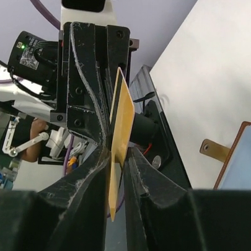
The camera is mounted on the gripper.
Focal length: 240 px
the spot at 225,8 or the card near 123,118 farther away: the spot at 225,8
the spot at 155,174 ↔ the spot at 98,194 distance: 1 inch
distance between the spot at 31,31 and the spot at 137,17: 11 inches
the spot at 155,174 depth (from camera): 4 inches
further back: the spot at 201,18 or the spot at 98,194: the spot at 201,18
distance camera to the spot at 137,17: 26 inches
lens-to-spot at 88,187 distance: 3 inches
